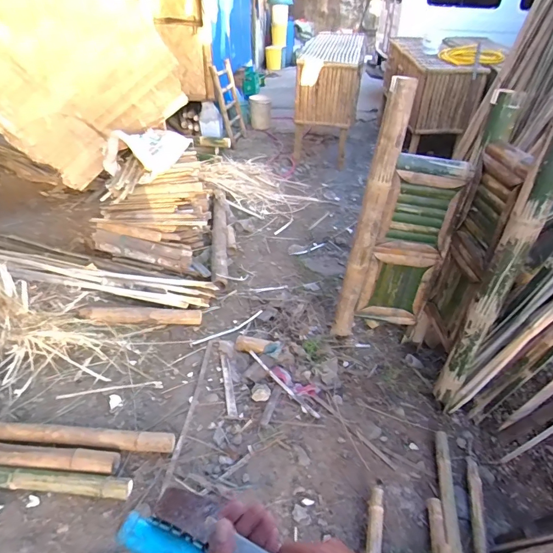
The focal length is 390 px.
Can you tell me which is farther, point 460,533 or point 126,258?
point 126,258

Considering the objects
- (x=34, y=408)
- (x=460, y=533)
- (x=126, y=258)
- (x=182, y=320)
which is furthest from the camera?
(x=126, y=258)

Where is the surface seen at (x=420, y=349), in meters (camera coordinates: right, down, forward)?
(0.825, 0.418, 2.208)

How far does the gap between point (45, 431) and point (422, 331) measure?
72.05 inches

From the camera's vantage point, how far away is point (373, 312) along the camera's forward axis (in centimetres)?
206.0

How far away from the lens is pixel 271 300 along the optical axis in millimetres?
2518

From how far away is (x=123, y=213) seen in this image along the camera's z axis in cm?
261.5

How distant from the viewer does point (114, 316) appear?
222.9 centimetres

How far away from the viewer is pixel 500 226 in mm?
1438

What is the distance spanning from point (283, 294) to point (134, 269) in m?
1.014

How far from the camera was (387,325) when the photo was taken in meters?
2.411

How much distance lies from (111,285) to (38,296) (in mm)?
392

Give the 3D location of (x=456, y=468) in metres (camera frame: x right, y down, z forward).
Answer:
(0.731, 0.779, 1.550)

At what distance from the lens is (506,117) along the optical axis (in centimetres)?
154.4

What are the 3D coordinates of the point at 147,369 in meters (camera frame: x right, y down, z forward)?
(-0.658, 0.477, 2.022)

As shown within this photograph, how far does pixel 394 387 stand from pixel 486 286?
0.777m

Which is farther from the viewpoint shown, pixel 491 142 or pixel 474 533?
pixel 491 142

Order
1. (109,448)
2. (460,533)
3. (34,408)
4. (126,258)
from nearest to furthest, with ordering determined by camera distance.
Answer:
(460,533) < (109,448) < (34,408) < (126,258)

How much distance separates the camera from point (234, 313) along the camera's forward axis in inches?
95.14

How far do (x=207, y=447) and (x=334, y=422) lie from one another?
1.845 feet

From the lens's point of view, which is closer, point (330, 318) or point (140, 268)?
point (330, 318)

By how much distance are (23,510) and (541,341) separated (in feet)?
6.929

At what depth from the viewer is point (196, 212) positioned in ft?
9.115
